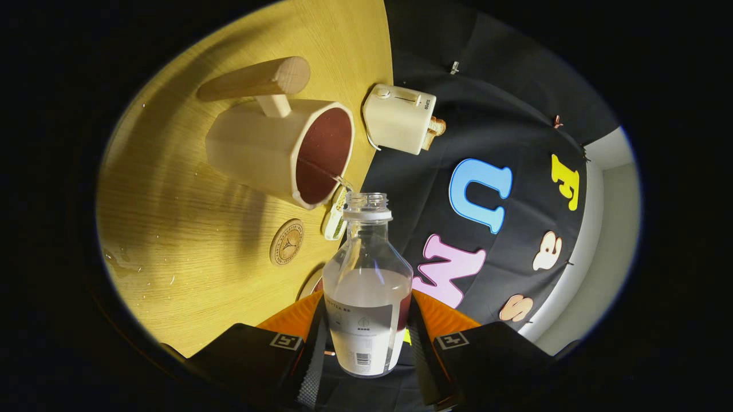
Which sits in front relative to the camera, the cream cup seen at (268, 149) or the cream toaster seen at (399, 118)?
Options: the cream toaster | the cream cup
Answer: the cream cup
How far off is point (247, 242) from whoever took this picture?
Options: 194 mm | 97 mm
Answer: 194 mm
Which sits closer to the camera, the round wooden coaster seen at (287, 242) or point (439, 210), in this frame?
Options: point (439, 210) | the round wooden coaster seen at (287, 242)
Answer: the round wooden coaster seen at (287, 242)
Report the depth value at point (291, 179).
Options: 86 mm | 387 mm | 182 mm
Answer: 86 mm
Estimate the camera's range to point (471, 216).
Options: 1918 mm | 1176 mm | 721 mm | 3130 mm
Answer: 721 mm
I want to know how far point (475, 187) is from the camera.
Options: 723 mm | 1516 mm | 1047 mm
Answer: 723 mm
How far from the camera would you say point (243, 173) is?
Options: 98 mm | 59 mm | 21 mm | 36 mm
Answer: 98 mm
